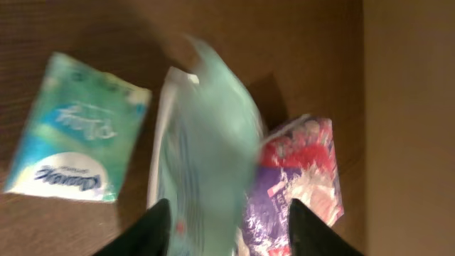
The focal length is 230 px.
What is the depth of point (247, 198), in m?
0.176
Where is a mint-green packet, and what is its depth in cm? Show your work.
Position in the image: (70, 164)
Opposite edges: (58, 196), (104, 72)
Apparent size = sqrt((104 - 58)^2 + (196 - 72)^2) = 132 px
True size ≈ 7.4 cm
Distance from the camera = focal length * true size / apparent size = 230 * 7.4 / 132 = 12.9 cm
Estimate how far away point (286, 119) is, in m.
0.265
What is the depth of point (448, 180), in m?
0.321
